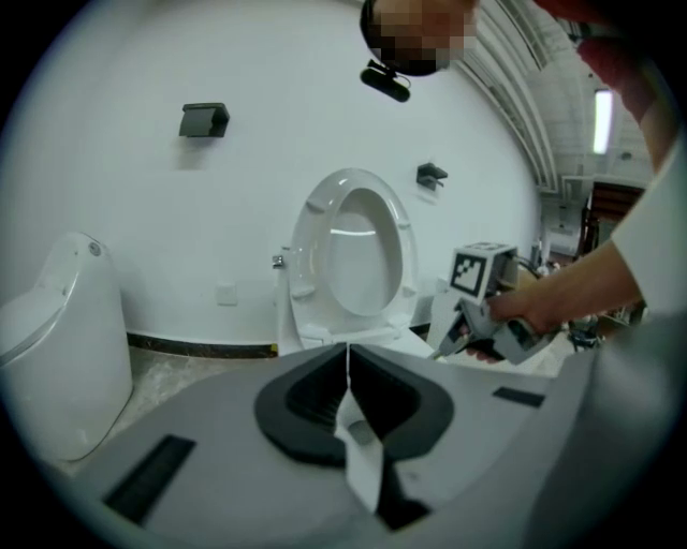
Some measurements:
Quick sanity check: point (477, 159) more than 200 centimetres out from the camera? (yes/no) No
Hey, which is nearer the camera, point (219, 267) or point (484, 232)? That's point (219, 267).
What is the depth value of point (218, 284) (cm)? Looks like 58.6 centimetres.
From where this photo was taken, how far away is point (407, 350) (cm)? That's 39.1 centimetres.
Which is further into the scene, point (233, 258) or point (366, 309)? Point (233, 258), by depth.
